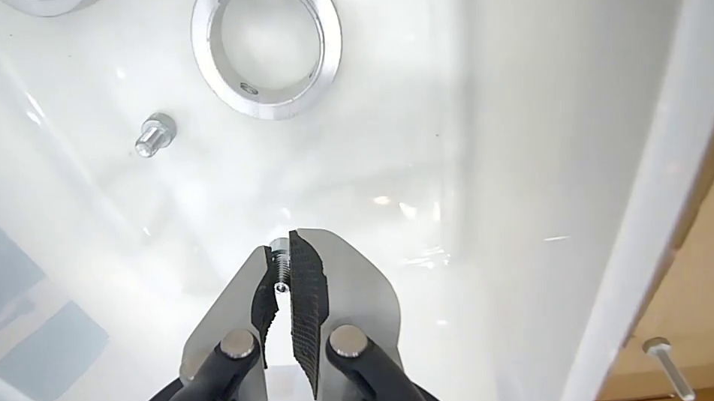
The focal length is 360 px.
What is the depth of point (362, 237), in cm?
18.6
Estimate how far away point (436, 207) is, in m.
0.17
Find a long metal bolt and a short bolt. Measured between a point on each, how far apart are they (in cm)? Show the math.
Long metal bolt: pixel (668, 370), depth ≈ 21.5 cm
Short bolt: pixel (156, 136), depth ≈ 14.4 cm
Difference across the image ≈ 31.4 cm
Depth difference = 21.5 - 14.4 = 7.1 cm
Distance = √(difference across the image² + depth difference²) = √(31.4² + 7.1²) = 32.2 cm
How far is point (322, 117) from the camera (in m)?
0.14
